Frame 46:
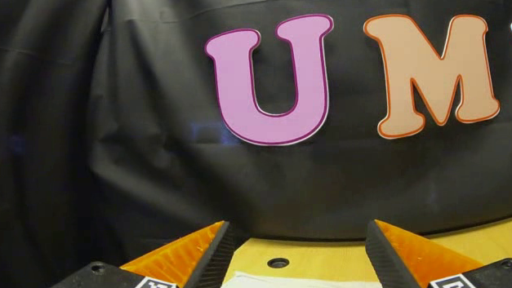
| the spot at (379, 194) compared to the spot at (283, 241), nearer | the spot at (379, 194) |
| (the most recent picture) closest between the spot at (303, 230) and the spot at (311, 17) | the spot at (311, 17) |
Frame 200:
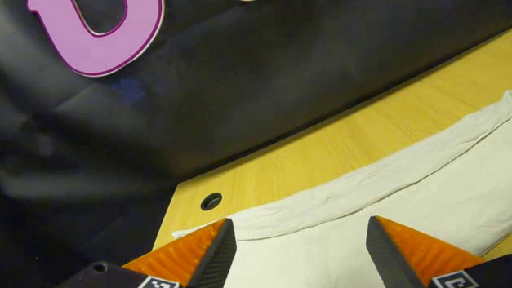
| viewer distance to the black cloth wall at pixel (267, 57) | 45.3 centimeters |
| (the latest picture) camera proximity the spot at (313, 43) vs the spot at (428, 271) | the spot at (428, 271) |
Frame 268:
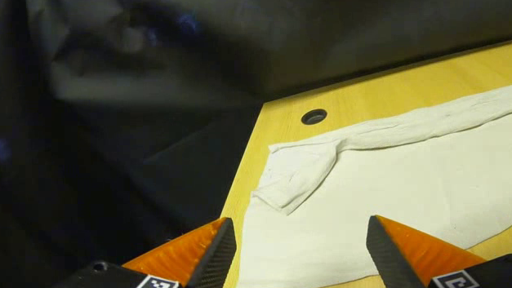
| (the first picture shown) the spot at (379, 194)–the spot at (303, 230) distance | 21.9 centimeters |
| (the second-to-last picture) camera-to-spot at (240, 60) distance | 45.0 centimeters |
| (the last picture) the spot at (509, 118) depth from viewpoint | 24.2 centimeters |
